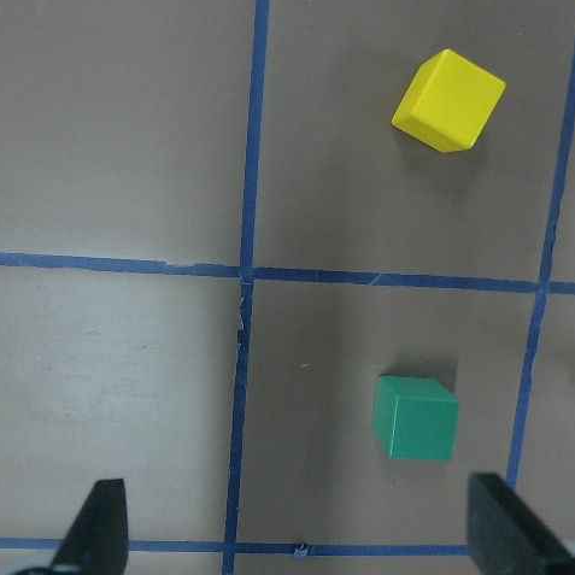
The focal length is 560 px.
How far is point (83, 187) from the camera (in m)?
0.421
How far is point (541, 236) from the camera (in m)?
0.448
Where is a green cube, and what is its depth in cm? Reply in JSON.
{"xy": [416, 411], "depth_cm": 41.5}
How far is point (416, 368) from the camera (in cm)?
46.1
